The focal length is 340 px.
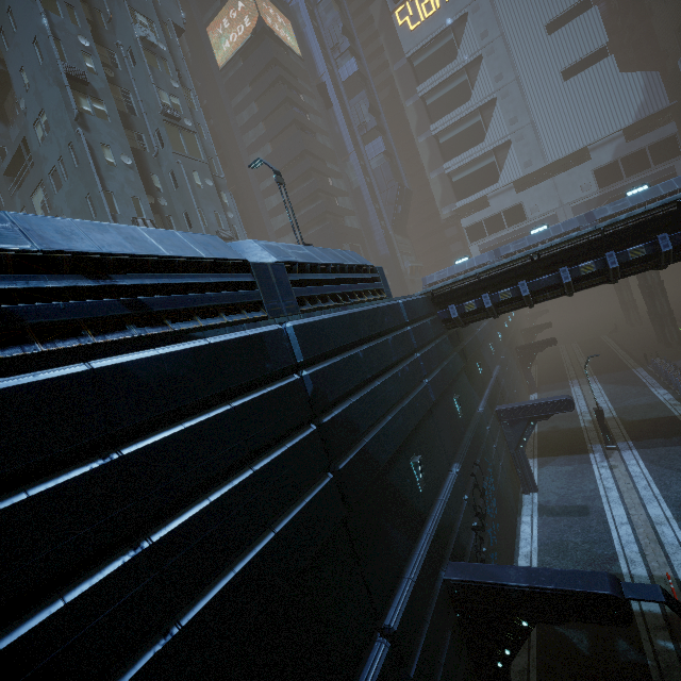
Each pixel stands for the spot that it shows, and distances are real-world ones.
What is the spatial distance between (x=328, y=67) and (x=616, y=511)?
59656 millimetres

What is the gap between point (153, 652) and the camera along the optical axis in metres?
3.27

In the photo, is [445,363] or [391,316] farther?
[445,363]

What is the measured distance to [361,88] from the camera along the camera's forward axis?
163 ft

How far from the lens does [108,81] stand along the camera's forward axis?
74.3 feet

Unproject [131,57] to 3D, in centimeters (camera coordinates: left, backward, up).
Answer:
(1475, -2402, 1993)

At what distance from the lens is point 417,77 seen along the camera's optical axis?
52.2m

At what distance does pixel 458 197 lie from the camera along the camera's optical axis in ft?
172

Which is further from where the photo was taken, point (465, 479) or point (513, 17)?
point (513, 17)

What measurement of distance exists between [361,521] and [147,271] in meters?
5.87

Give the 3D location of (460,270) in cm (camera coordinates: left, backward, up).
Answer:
(-965, -2744, 562)

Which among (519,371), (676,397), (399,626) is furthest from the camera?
(519,371)

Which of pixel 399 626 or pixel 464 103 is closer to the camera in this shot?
pixel 399 626

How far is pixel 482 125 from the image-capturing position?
47.5m

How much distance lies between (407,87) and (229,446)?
214ft

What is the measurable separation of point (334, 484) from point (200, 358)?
3297 millimetres

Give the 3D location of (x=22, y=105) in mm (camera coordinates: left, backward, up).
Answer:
(19021, -20391, 14050)

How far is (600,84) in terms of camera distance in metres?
40.3

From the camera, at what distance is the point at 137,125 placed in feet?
77.4

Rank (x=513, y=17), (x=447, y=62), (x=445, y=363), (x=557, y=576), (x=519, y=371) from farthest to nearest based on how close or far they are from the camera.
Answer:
(x=447, y=62) > (x=513, y=17) > (x=519, y=371) > (x=445, y=363) > (x=557, y=576)

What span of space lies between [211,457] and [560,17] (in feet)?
203

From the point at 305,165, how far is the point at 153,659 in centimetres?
4648

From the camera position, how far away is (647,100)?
38.6 meters
